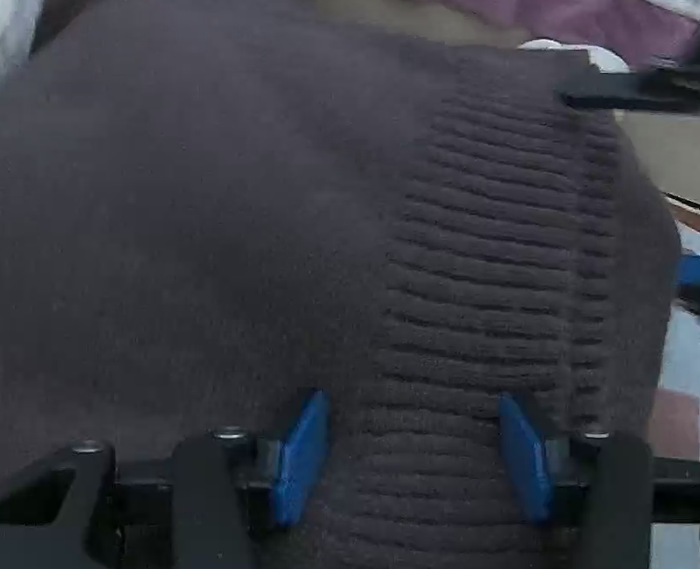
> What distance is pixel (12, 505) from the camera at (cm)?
8.4 centimeters
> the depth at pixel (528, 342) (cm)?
14.4 centimeters
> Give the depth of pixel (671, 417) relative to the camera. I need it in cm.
25.3 centimeters
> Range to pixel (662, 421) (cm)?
25.2 centimeters
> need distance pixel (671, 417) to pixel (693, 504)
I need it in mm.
187 millimeters
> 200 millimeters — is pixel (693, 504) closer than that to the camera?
yes
